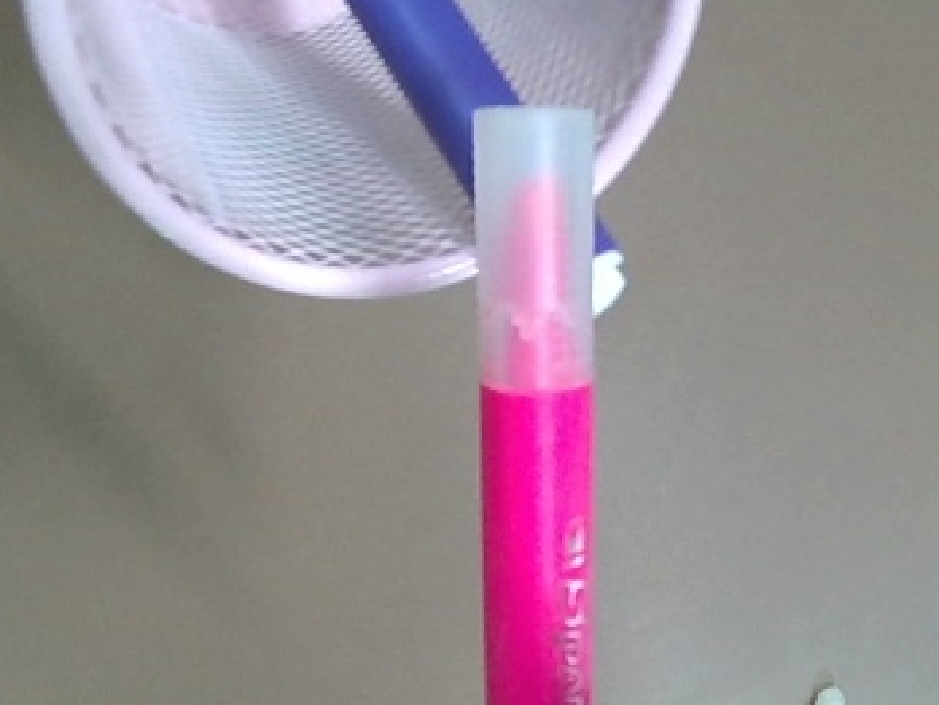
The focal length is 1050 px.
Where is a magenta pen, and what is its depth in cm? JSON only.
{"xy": [534, 152], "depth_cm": 12.0}
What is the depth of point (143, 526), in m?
0.298
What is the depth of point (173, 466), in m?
0.290
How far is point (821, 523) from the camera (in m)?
0.483
